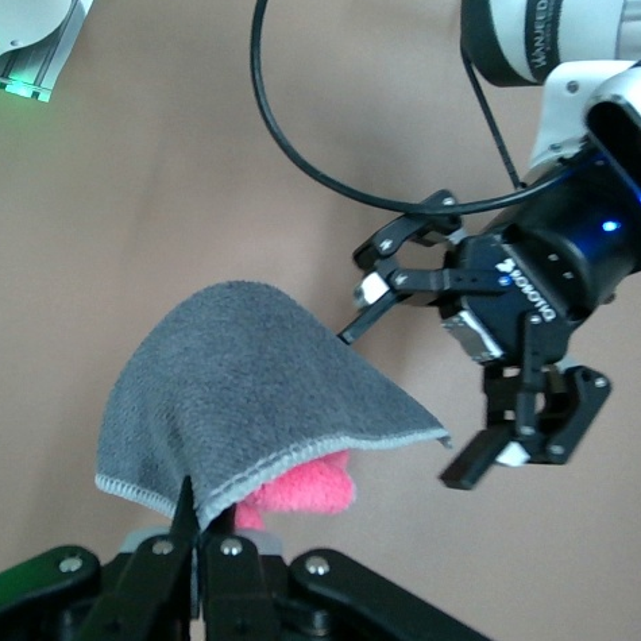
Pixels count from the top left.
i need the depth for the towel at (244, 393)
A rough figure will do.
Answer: 16 cm
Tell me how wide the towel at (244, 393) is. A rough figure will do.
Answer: 9 cm
